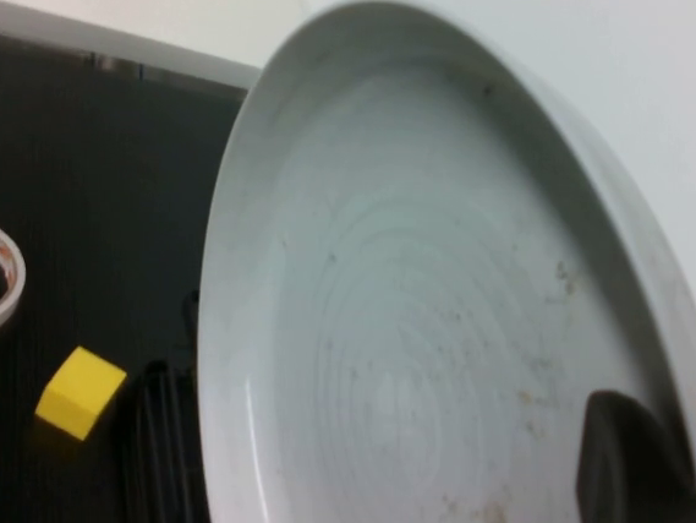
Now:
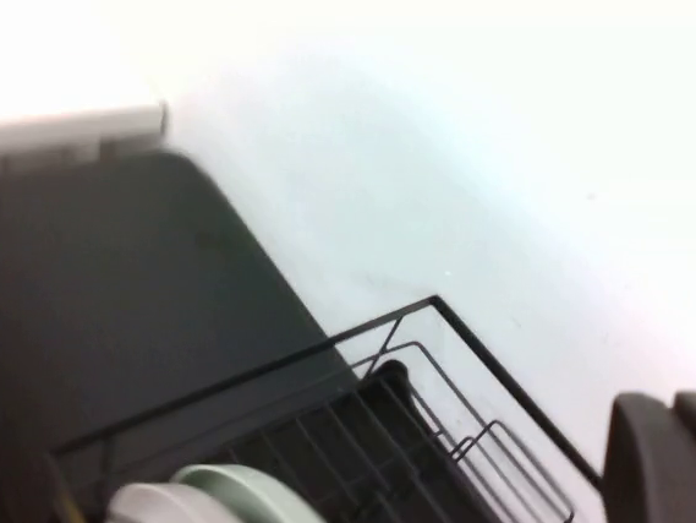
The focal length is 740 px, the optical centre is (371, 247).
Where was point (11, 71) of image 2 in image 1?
[218, 7]
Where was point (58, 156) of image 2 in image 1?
[234, 89]
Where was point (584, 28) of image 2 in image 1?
out of view
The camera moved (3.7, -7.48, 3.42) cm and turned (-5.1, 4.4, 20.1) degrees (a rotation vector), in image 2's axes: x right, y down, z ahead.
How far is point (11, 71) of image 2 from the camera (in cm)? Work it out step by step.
Match in image 1: (218, 7)
Lens distortion: small
With the camera's turn undone = (218, 7) rotated by (5.1, -4.4, -20.1) degrees = (63, 9)
Disparity in y = 9 - 71 = -62 px
Pixels from centre = 9 - 247 = -238 px
Depth = (focal length * move down - pixels from centre * move ahead) / disparity = (740 * (-7.48) - (-238) * 3.42) / (-62) = (-5535.2 - (-813.96)) / (-62) = -4721.24 / (-62) = 76.1 cm
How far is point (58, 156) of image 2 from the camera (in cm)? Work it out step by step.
Match in image 1: (234, 89)
Lens distortion: small
With the camera's turn undone = (234, 89) rotated by (5.1, -4.4, -20.1) degrees = (112, 86)
Disparity in y = 86 - 156 = -70 px
Pixels from centre = 86 - 247 = -161 px
Depth = (focal length * move down - pixels from centre * move ahead) / disparity = (740 * (-7.48) - (-161) * 3.42) / (-70) = (-5535.2 - (-550.62)) / (-70) = -4984.58 / (-70) = 71.2 cm
